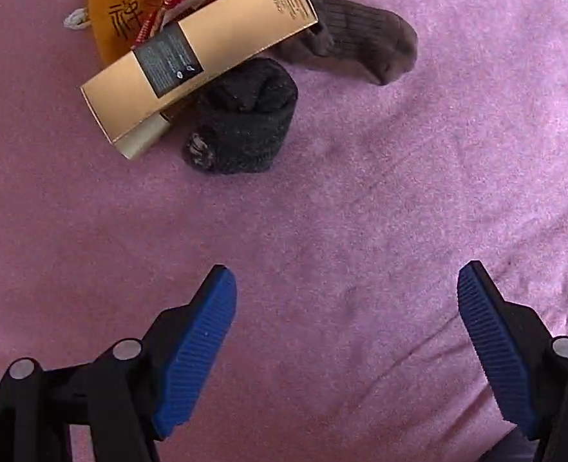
<question>Tell me the distance between the point at (282, 253) and the pink bed at (474, 61). Round it.</question>
<answer>About 17 cm</answer>
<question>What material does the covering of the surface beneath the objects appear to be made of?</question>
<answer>Fabric</answer>
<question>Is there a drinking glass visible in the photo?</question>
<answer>No</answer>
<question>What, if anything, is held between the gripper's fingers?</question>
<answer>Nothing</answer>
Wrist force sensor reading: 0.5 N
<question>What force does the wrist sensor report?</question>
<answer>0.5 N</answer>
